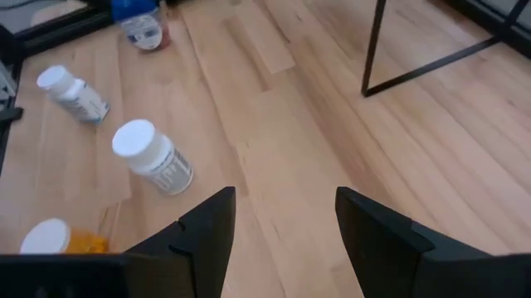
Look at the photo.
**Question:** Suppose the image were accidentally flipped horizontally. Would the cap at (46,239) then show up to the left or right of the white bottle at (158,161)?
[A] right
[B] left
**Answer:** A

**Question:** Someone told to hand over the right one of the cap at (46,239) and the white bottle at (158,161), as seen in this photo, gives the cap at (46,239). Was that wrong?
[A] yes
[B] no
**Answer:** A

